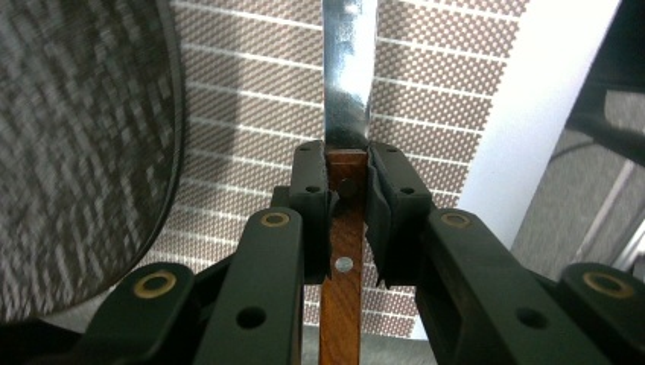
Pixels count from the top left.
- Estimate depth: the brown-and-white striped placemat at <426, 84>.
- 11.6 cm
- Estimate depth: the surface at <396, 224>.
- 8.0 cm
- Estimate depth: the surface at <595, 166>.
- 75.6 cm
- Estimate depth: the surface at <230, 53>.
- 11.3 cm
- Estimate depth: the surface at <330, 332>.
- 11.1 cm
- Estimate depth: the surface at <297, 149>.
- 10.3 cm
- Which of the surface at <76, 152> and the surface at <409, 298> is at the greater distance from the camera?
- The surface at <409, 298>
